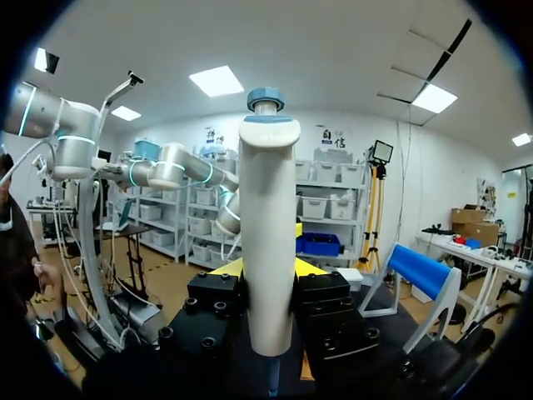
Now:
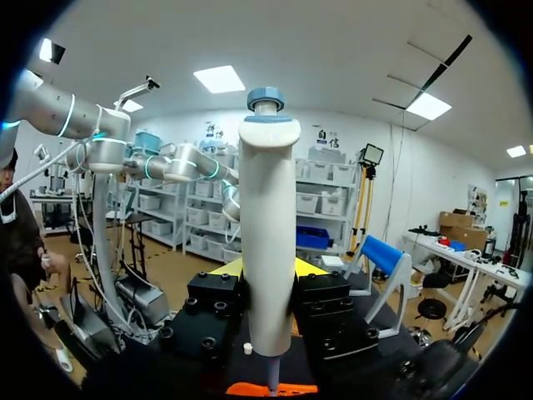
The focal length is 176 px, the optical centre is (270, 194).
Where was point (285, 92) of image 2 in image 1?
[285, 92]
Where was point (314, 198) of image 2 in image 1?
[322, 202]
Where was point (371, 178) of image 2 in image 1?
[381, 178]
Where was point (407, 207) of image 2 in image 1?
[418, 206]
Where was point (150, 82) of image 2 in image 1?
[132, 77]
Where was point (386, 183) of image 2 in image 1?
[396, 182]
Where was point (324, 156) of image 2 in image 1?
[330, 157]
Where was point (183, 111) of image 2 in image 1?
[182, 117]
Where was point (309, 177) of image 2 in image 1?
[316, 180]
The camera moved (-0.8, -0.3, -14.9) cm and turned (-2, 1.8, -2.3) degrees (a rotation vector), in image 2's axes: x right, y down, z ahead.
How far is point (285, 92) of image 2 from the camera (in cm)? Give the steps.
In image 1: (285, 92)
Lens distortion: too large to triangulate
Depth by eye ≈ 228.5 cm
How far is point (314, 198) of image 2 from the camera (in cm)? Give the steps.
In image 1: (322, 202)
Lens distortion: small
Without the rotation = (322, 202) rotated by (2, -1.8, 2.3) degrees = (316, 198)
Shift in x = 316 - 314 = 2 px, too small to triangulate
Depth by eye ≈ 202.3 cm
